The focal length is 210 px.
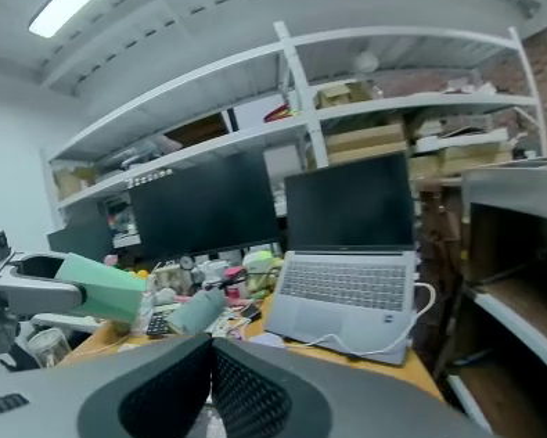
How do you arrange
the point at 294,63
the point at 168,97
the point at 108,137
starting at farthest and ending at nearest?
the point at 108,137
the point at 168,97
the point at 294,63

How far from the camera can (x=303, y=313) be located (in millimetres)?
512

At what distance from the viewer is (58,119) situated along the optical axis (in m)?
1.158

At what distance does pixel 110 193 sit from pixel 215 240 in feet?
4.207

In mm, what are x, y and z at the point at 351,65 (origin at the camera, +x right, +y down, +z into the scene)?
(590, -1048, 1312)

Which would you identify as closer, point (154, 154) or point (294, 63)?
point (294, 63)

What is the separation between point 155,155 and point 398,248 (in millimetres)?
1474

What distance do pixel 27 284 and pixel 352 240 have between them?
24.52 inches

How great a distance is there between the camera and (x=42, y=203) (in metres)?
0.957

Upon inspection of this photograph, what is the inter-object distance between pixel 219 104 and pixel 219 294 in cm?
143.1

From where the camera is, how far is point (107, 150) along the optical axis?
1412 mm

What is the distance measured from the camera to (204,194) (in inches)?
29.52

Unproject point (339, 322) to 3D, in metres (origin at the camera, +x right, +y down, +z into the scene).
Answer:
(0.161, 0.231, 0.458)

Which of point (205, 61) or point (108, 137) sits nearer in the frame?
point (108, 137)

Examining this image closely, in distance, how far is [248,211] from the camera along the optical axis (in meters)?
0.762

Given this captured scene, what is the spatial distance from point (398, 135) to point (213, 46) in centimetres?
161.8

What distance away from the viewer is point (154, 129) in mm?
1455

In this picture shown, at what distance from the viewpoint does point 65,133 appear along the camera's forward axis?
1239 millimetres

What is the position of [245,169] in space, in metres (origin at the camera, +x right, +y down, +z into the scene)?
(-0.095, -0.179, 0.744)

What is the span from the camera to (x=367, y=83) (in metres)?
1.186

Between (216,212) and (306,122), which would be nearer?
(216,212)

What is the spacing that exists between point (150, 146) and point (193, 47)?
3.424ft

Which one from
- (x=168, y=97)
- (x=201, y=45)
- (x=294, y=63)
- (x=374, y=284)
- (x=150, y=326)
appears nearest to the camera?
(x=374, y=284)
